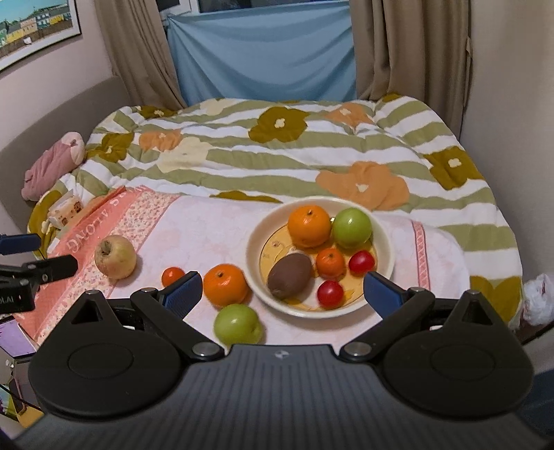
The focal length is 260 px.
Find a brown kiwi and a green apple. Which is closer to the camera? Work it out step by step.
Brown kiwi: at (289, 275), depth: about 29.5 cm
Green apple: at (351, 228), depth: about 33.0 cm
Comparison: 29.5 < 33.0
Closer to the camera: brown kiwi
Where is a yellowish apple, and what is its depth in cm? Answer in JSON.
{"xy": [115, 257], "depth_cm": 32.9}
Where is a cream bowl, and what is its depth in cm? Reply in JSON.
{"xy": [382, 238], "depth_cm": 33.4}
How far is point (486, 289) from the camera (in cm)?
43.9
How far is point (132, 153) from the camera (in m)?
1.038
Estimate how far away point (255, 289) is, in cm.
29.3
